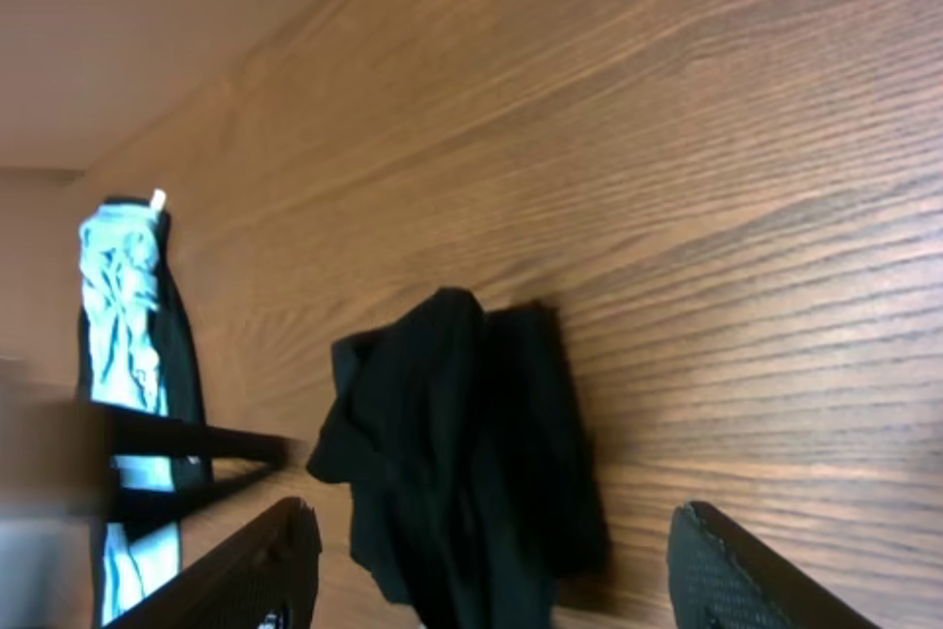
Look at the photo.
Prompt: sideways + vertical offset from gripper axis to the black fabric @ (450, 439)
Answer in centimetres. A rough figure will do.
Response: Left 2 cm, then down 12 cm.

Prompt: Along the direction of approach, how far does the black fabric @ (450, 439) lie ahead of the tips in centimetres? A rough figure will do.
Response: 18 cm.

